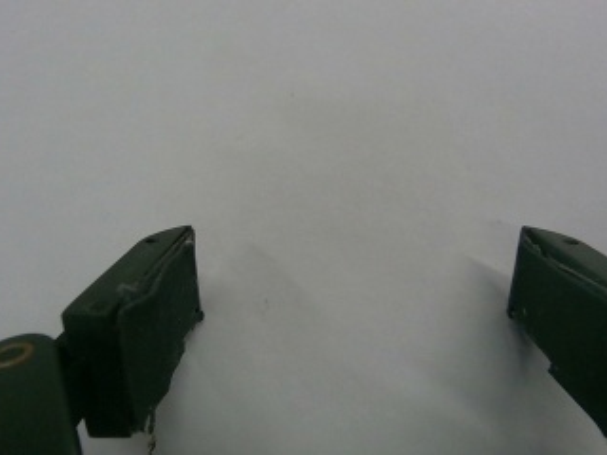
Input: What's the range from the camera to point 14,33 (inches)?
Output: 6.2 inches
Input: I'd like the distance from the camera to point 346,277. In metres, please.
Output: 0.108 metres
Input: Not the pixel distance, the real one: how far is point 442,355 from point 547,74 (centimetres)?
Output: 10.8 centimetres
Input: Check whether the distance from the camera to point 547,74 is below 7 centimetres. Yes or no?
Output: No
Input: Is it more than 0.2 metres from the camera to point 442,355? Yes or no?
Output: No
